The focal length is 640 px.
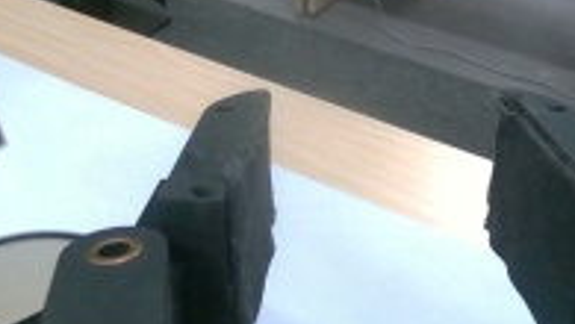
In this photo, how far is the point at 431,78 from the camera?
162.4cm

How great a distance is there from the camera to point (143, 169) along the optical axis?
0.38m

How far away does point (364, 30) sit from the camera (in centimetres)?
179.2

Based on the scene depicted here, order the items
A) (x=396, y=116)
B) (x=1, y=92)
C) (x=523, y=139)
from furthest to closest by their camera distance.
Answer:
1. (x=396, y=116)
2. (x=1, y=92)
3. (x=523, y=139)

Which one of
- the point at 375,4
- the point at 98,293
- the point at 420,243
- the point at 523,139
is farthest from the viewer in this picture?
the point at 375,4

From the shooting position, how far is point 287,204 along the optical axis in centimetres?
35.6

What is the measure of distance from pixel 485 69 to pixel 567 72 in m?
0.23

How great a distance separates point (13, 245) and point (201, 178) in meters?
0.15

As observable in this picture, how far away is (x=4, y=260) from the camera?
210 millimetres

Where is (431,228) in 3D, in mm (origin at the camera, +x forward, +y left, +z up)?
(344, -78, -35)

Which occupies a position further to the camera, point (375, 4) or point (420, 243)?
point (375, 4)

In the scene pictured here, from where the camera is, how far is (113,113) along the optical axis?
1.361 ft

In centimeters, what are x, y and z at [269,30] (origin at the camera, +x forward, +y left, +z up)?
(177.0, 4.7, 36.7)

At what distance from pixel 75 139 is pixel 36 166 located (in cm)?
2.8

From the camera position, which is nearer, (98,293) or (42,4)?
(98,293)

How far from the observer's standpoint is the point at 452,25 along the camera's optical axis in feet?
6.05

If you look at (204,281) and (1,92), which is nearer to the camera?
(204,281)

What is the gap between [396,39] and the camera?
1762 mm

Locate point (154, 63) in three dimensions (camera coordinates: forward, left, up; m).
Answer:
(0.493, 0.101, 0.076)

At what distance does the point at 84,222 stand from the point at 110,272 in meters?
0.29

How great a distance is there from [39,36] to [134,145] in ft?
0.62

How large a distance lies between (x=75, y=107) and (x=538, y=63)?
154.5cm

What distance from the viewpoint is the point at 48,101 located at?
42.3 cm
